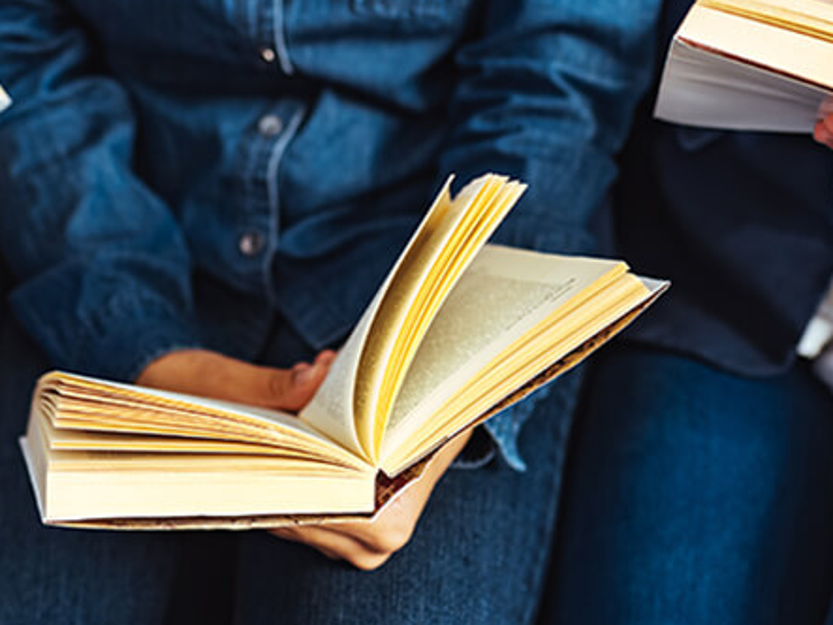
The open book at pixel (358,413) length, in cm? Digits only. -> 26.4
